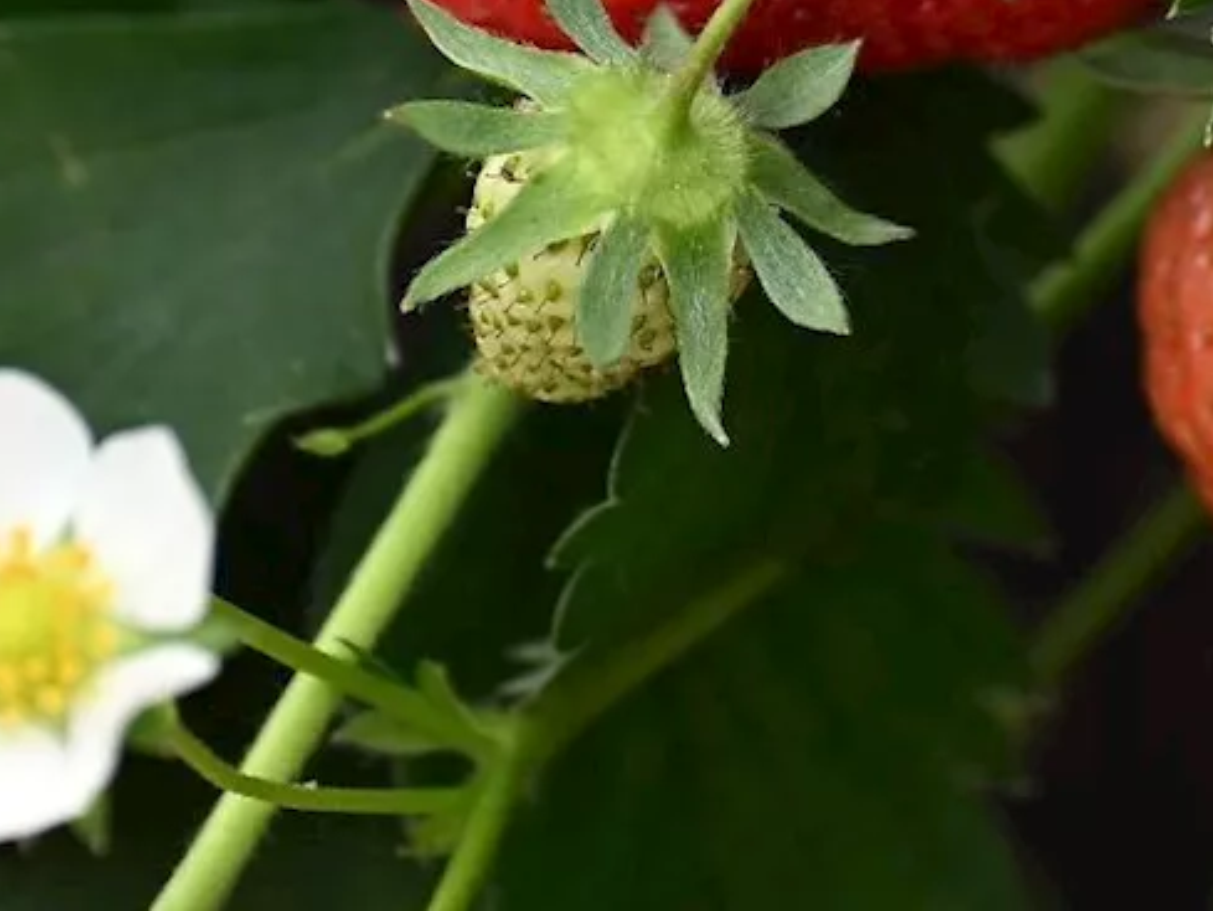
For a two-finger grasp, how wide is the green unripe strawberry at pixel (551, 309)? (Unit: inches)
approximately 0.4 in
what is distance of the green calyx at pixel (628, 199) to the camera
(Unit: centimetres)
approximately 23.4 cm
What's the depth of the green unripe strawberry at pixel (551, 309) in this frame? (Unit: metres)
approximately 0.244 m
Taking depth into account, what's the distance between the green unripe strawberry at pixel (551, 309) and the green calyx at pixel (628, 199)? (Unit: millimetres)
approximately 12 mm
